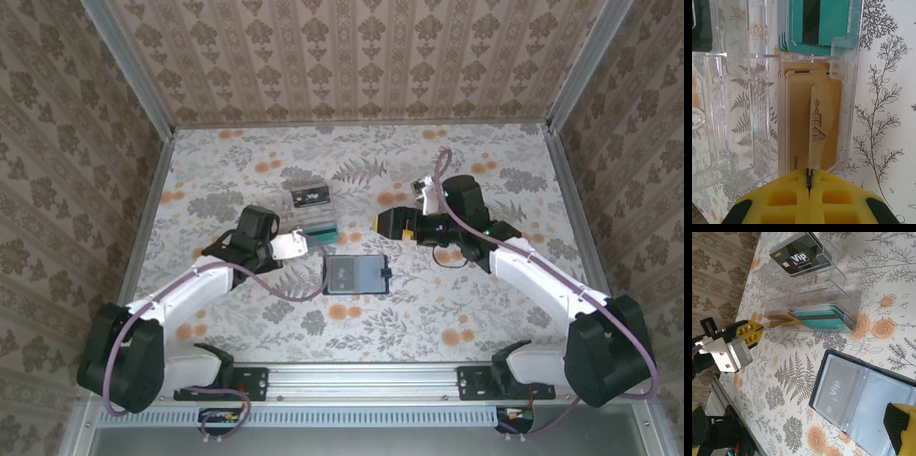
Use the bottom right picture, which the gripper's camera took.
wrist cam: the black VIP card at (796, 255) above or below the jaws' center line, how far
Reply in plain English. Approximately 7.6 cm up.
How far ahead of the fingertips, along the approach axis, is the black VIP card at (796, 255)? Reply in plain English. About 21.0 cm, forward only.
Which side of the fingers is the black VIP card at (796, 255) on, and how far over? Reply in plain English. Maybe 0.5 cm right.
